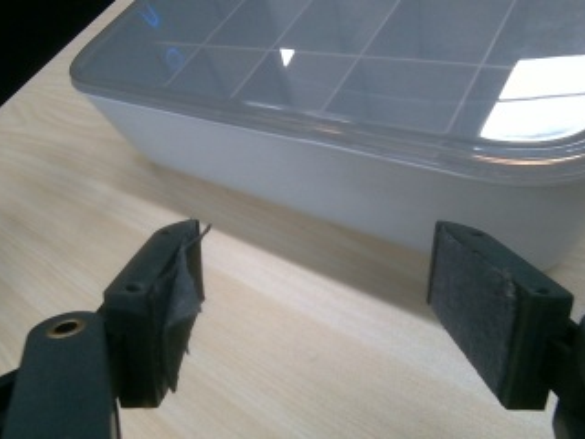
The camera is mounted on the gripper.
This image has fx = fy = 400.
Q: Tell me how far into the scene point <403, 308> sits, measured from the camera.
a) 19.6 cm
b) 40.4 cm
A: a)
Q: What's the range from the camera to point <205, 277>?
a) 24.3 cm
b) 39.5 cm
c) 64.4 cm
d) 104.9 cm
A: a)
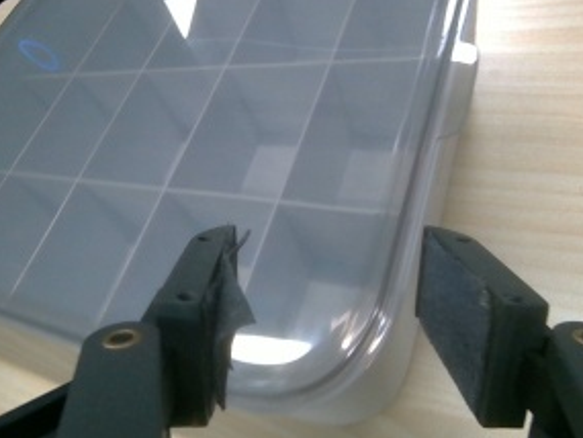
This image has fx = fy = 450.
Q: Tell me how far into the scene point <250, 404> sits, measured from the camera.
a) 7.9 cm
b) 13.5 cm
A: b)
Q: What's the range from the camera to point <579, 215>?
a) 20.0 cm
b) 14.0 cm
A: a)
